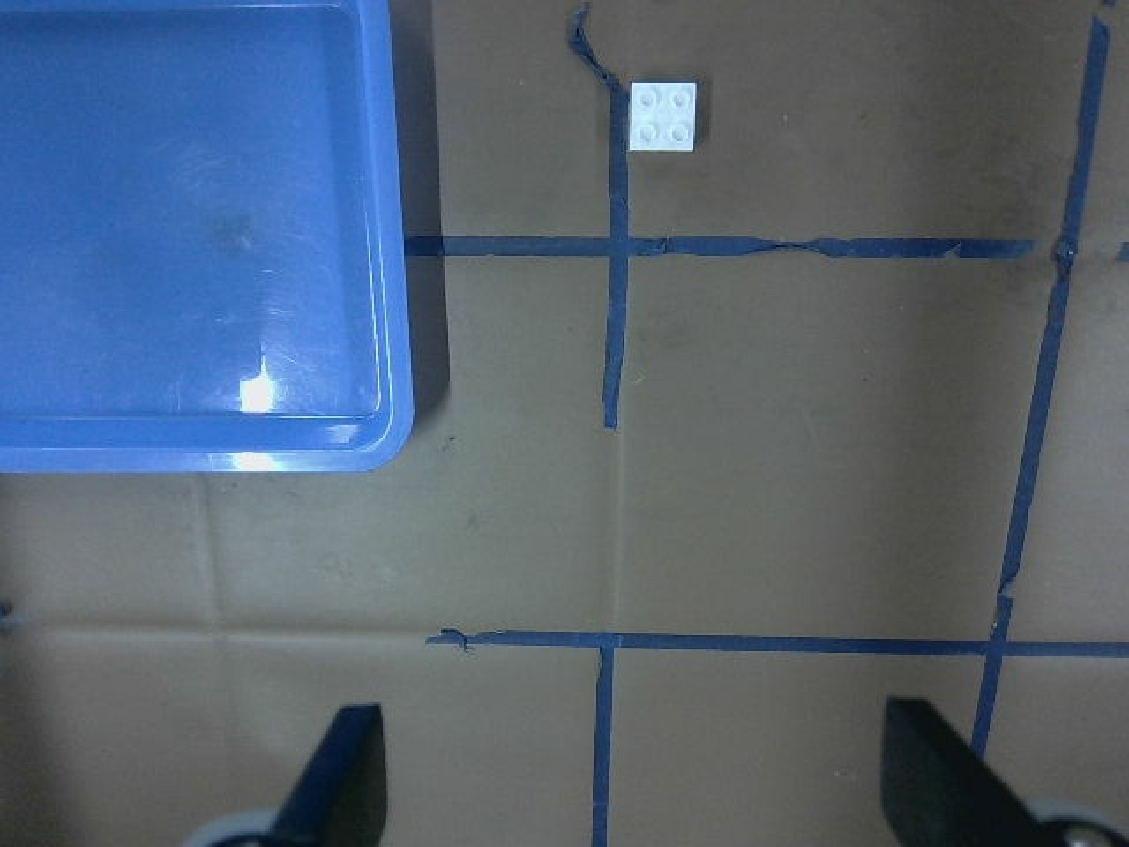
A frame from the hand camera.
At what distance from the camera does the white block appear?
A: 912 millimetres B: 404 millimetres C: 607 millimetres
B
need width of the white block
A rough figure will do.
31 millimetres
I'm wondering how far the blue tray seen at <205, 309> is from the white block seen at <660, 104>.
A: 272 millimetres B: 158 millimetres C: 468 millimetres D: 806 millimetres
A
